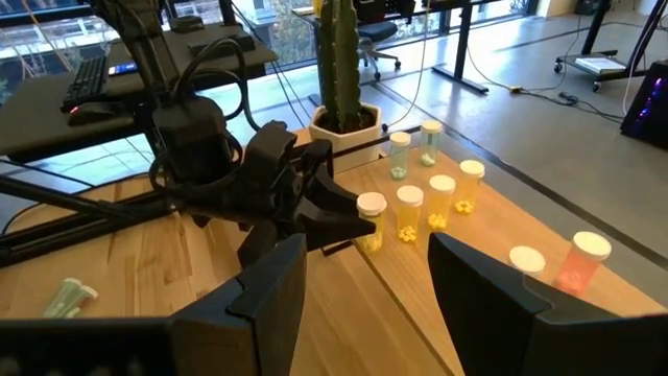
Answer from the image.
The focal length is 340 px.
<question>Could you estimate how far the point at [146, 37] is from the camera? Report lengths in metres.</question>
<answer>0.37</answer>
<question>Which one is closer up, the point at [638, 155] or the point at [552, 52]?</question>
<answer>point at [638, 155]</answer>
<question>How far is the point at [495, 126] from me, looking through this camera? Report lengths in metres.</question>
<answer>2.48</answer>
<question>i need the depth for the point at [617, 201]
Report lengths in metres.</question>
<answer>1.79</answer>
<question>Does the point at [414, 335] appear deeper in the image than the point at [108, 254]?</question>
<answer>nope</answer>
